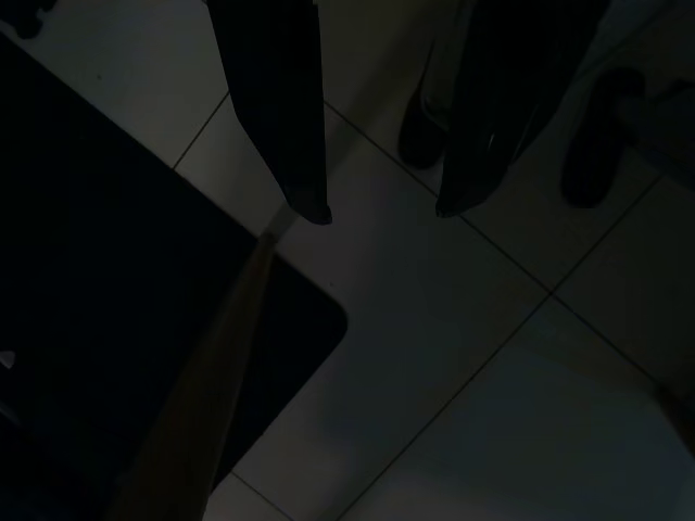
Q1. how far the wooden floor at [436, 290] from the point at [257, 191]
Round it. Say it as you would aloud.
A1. no wooden floor in this image

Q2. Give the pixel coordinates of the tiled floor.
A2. [489, 358]

